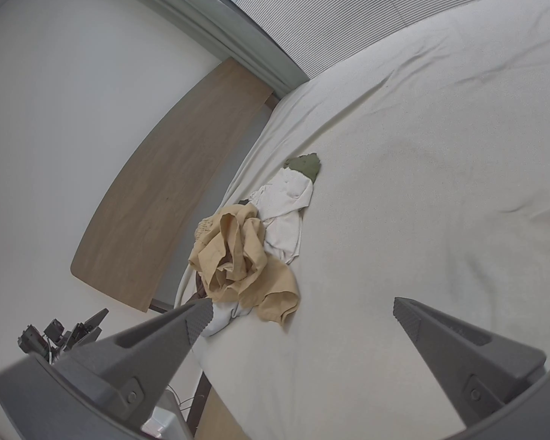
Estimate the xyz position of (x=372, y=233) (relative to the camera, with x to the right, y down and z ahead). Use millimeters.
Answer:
(150, 22, 279)

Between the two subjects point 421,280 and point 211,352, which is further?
point 211,352

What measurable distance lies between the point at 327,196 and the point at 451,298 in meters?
0.294

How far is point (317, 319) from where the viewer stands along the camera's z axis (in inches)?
11.30

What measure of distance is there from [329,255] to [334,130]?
1.200 feet

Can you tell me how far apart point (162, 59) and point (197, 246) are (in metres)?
1.202

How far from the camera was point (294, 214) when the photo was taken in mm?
424

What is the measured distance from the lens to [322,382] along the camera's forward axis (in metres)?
0.223

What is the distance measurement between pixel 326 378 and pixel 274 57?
1.399 m

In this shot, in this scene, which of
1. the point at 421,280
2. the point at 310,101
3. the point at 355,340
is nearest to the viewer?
the point at 421,280

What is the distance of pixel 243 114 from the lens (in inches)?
42.69

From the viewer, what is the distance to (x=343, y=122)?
18.92 inches

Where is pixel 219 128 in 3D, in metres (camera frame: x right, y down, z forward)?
(-0.320, -0.501, 1.008)

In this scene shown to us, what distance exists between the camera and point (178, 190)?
0.893m

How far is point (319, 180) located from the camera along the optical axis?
1.464 ft

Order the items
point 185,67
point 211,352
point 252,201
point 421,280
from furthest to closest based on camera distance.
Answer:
point 185,67 > point 252,201 > point 211,352 > point 421,280

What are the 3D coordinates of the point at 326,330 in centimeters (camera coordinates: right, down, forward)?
(7.2, 16.6, 26.5)

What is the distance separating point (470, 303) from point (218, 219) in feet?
1.667

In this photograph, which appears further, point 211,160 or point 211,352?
point 211,160

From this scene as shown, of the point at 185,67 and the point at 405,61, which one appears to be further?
the point at 185,67

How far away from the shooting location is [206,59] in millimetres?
1037

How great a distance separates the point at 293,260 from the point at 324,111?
1.747ft

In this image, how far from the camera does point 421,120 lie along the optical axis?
0.278 m
